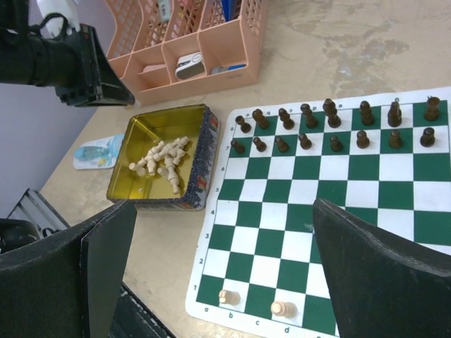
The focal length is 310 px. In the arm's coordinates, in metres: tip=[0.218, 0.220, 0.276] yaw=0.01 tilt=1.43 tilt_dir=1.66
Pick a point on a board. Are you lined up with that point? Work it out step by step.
Board: pixel (404, 186)
Going straight down, the gripper lands at: (331, 286)
Offset right in the image ≈ 0.103 m
Offset up in the image ≈ 0.103 m
Image right, in the arm's axes = (cos(yaw), sin(yaw)) = (cos(0.01), sin(0.01)) = (1.000, 0.010)
Image up, in the arm's axes = (-sin(yaw), cos(yaw)) = (-0.010, 1.000)
Move = offset right * image right + offset up * image up = 0.103 * (1.000, 0.010) + 0.103 * (-0.010, 1.000) = (0.102, 0.104) m
New position = tip + move = (0.218, 0.220) + (0.102, 0.104) = (0.320, 0.324) m
Length of the move = sqrt(0.102^2 + 0.104^2) = 0.146 m
Lined up (within 0.02 m)? 0.146 >= 0.02, so no
